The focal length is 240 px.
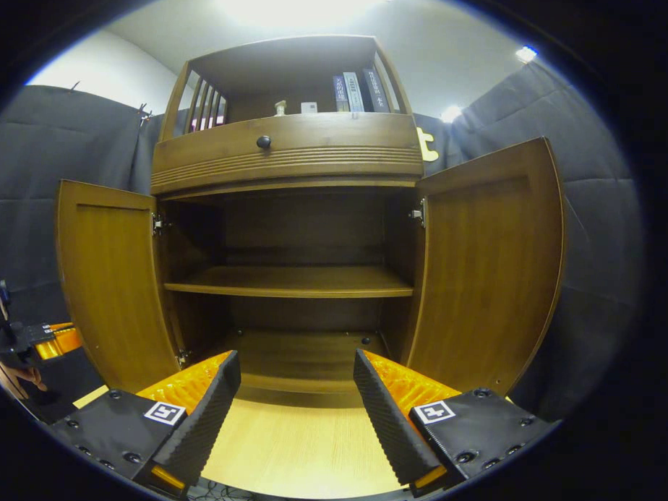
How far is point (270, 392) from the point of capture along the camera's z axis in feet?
1.75

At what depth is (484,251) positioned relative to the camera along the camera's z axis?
8.92 inches

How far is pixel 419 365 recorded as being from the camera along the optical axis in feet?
1.20

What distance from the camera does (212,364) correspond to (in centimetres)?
11.0

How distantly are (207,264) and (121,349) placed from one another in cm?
43.0

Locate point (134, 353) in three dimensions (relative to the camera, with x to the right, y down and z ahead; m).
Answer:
(-0.386, 0.234, 0.286)

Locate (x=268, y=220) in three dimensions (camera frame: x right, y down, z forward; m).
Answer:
(-0.226, -0.119, 0.781)

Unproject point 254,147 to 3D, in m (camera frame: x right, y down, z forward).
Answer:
(-0.140, -0.218, 0.371)

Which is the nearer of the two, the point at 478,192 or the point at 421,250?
the point at 478,192

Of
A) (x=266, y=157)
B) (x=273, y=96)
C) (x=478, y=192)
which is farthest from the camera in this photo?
(x=273, y=96)

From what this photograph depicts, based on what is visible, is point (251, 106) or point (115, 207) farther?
point (251, 106)

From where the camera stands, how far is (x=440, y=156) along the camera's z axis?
116.8 cm

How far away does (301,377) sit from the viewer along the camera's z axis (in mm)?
524

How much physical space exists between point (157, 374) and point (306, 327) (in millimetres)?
573

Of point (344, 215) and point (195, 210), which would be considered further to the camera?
point (344, 215)

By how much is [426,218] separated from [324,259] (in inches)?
18.60

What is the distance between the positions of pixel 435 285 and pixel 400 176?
219 millimetres

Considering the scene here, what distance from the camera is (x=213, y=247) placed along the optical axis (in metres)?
0.69

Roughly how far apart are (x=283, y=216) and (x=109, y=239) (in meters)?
0.57

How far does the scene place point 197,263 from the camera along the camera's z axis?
23.06 inches

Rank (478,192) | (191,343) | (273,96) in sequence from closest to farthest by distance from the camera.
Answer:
1. (478,192)
2. (191,343)
3. (273,96)

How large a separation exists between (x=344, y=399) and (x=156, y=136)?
1752mm

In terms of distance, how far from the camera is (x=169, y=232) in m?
0.45
